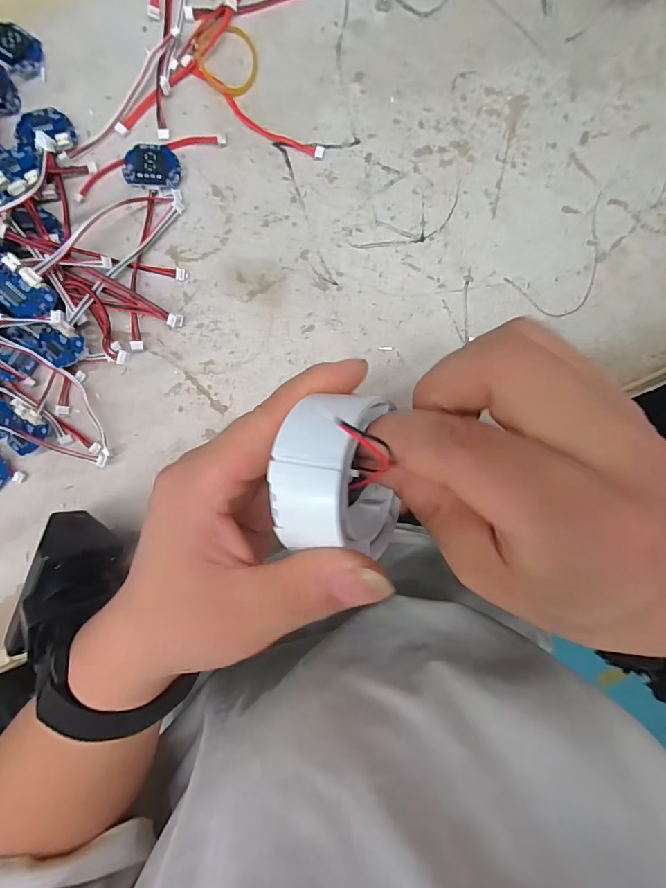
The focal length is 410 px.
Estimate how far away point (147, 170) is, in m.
0.215
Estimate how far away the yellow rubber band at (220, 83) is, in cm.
21.6
